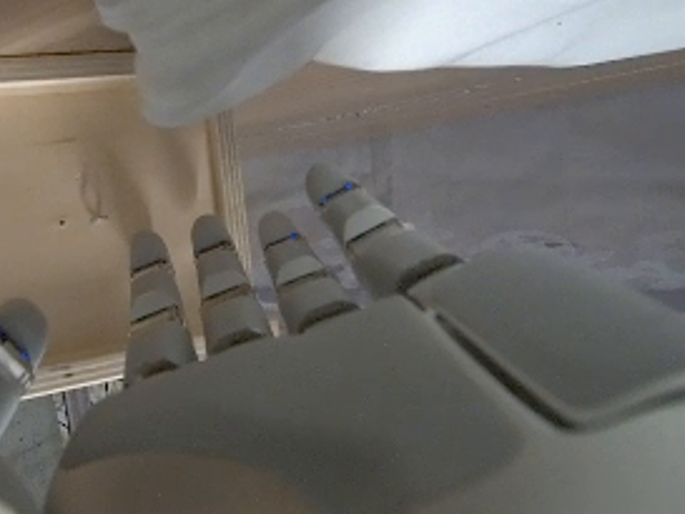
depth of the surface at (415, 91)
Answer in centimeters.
42.4 cm or so.
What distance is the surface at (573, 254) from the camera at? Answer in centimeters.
About 70.8 cm from the camera.
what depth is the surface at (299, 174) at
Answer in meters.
About 0.792 m.
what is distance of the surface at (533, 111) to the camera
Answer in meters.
Its depth is about 0.710 m.
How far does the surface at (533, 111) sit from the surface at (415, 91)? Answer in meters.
It's about 0.328 m.
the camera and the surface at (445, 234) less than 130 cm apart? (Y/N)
Y
